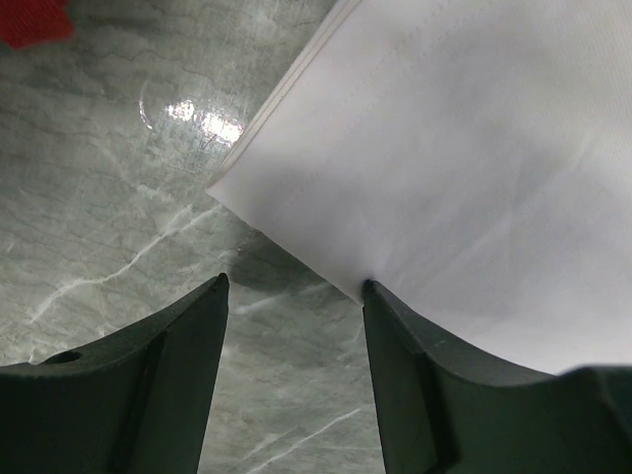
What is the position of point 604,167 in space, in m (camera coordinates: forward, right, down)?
(0.122, 0.088, -0.021)

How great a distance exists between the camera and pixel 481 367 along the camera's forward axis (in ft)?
0.233

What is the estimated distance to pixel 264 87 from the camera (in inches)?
4.71

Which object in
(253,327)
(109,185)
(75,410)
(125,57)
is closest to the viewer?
(75,410)

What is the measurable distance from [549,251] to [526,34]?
7.2cm

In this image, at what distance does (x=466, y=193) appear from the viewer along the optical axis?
131mm

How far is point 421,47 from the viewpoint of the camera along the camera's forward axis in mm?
110

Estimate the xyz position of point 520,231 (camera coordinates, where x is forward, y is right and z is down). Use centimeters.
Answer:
(13.6, 6.9, -0.2)

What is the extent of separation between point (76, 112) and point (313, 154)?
79mm

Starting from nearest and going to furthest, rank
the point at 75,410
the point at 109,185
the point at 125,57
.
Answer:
the point at 75,410 → the point at 125,57 → the point at 109,185

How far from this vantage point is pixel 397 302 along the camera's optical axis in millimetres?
118

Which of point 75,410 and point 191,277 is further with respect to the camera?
point 191,277

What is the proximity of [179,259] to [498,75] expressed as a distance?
12.6 cm

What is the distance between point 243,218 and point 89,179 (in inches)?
2.24

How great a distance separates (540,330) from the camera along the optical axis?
156mm

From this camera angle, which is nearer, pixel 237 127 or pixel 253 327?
pixel 237 127

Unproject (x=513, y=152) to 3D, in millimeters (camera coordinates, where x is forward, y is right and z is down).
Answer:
(122, 60, -26)

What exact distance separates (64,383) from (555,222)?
14.1cm

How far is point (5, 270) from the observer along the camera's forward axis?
16.8cm

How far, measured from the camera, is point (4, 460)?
47mm

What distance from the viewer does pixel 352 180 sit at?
13.2cm

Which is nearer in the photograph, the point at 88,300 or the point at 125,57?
the point at 125,57

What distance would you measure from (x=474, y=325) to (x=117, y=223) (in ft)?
0.472
